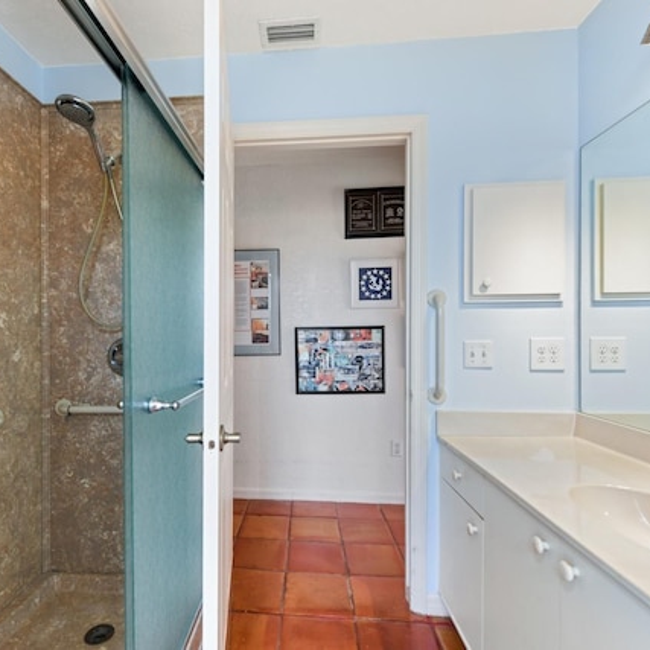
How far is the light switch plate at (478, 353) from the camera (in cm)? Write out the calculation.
Endpoints: (463, 354), (492, 354)
True span ≈ 12.6 cm
Span in the image = 492 − 463 = 29 px
Focal length ≈ 370 px
Distance from the camera = focal length × true span / span in the image = 370 × 12.6 / 29 = 160.8 cm
